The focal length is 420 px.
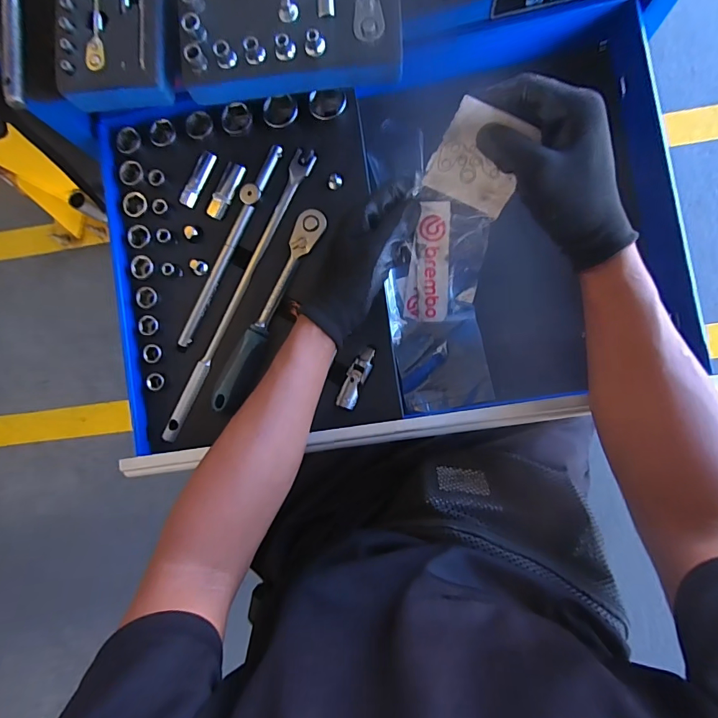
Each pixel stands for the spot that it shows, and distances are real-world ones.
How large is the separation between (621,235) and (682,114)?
1298 millimetres

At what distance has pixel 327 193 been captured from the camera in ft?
1.556

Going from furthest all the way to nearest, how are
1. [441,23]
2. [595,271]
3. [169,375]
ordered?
[169,375] > [441,23] > [595,271]

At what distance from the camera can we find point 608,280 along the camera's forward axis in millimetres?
341

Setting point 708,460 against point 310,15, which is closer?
point 708,460

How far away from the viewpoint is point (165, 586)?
1.029 feet

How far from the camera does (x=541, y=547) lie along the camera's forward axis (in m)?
0.372

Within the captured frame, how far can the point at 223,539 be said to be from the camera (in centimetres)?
34.3

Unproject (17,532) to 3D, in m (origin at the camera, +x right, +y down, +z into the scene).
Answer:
(-1.341, 0.682, 1.630)

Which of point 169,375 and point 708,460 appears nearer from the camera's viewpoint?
point 708,460

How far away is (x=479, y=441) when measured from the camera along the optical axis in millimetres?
467

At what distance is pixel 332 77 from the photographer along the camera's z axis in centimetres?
37.6

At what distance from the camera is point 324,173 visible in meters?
0.475

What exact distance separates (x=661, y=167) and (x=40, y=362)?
1.910 meters

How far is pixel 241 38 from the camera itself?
35.8 cm

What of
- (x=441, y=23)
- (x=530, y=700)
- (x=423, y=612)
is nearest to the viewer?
(x=530, y=700)

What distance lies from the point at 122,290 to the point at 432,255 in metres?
0.350

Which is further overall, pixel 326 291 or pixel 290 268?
pixel 290 268

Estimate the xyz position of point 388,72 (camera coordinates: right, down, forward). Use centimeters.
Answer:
(2.5, -24.8, 37.0)

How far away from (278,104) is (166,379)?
1.100ft

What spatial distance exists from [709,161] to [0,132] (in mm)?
1615

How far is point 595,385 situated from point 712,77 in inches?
58.16

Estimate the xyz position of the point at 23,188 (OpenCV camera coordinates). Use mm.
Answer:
(-1017, -516, 1283)
